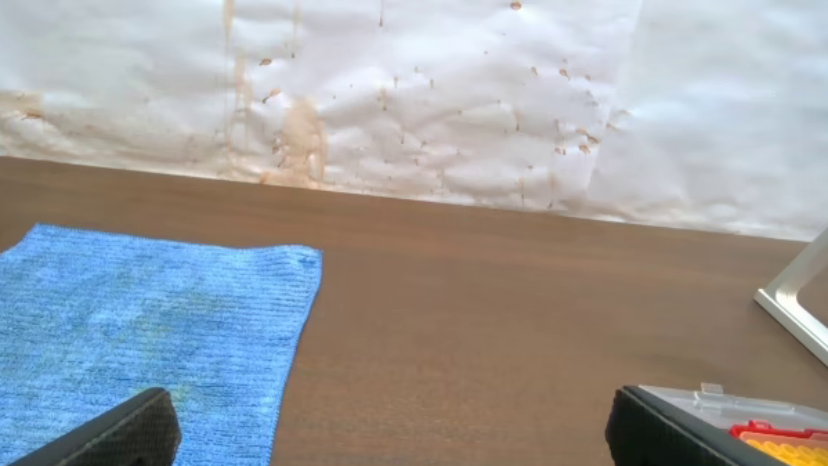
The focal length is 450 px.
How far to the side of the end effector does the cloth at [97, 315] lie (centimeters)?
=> Roughly 23.8 cm left for the cloth at [97, 315].
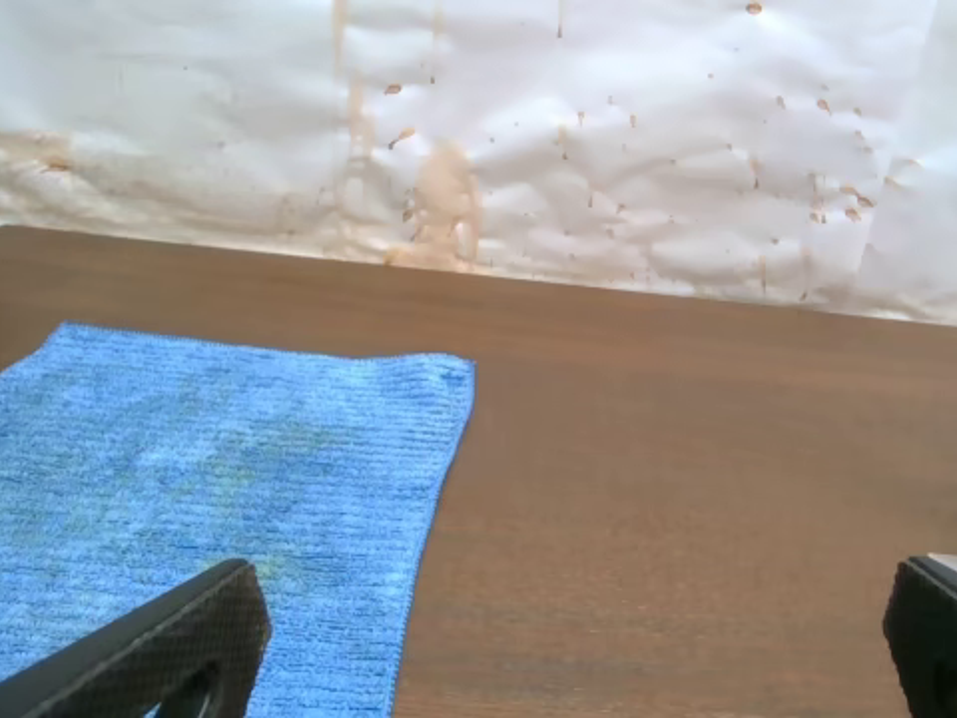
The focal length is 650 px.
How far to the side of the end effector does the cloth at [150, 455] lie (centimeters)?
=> Roughly 23.8 cm left for the cloth at [150, 455].
